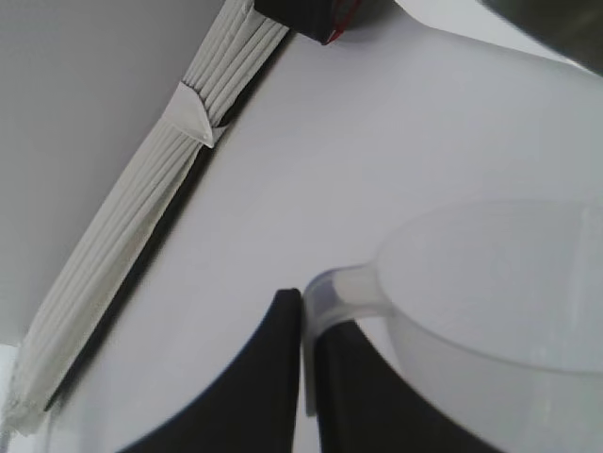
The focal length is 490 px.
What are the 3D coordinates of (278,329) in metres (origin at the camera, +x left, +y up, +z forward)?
(0.006, -0.024, 0.099)

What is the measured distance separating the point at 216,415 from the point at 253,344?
22 mm

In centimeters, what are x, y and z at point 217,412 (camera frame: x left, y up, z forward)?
(1.3, -2.9, 7.0)

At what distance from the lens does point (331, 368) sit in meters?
0.085

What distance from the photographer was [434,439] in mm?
63

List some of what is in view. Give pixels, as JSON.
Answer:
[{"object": "rice scoop", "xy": [509, 312]}, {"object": "white corrugated cable sleeve", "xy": [161, 180]}]

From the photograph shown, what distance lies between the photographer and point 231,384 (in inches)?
3.15

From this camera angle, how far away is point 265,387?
7.8 centimetres

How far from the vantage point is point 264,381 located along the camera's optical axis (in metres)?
0.079

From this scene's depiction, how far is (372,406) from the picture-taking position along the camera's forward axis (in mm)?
73

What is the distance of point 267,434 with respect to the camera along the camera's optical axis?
64 millimetres

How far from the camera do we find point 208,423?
0.221 ft
